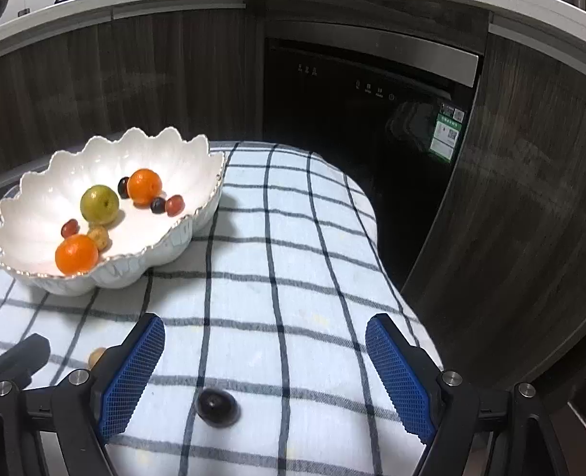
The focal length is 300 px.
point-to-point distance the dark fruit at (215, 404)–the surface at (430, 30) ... 20.6 in.
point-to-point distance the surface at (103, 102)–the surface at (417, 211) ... 30.3 in.
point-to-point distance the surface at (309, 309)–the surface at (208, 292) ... 3.6 in.
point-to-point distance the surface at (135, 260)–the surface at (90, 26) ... 26.3 in.
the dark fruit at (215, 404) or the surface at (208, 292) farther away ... The surface at (208, 292).
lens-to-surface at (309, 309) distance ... 9.8 in.
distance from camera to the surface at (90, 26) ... 17.3 in.
